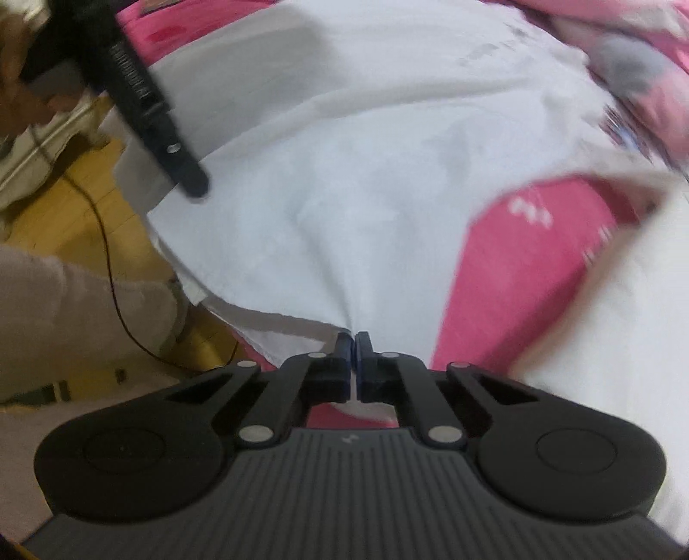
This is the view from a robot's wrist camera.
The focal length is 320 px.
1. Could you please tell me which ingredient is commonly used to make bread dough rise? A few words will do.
Yeast, usually.
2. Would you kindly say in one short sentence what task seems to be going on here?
Someone seems to be folding or arranging a white cloth item.
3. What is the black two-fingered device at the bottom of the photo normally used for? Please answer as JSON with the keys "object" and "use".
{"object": "gripper", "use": "grasping and holding things"}
4. Need the farther of the pink bed cover at (525,275) and the spot at (525,101) from the camera.
the spot at (525,101)
5. hey which is further back, the spot at (234,242) or the spot at (487,288)
the spot at (487,288)
6. Does the spot at (216,108) lie beyond 7 in of the camera? Answer yes or no.
yes
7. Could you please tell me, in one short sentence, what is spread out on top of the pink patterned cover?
A large piece of white cloth is spread out on top of the pink patterned cover.
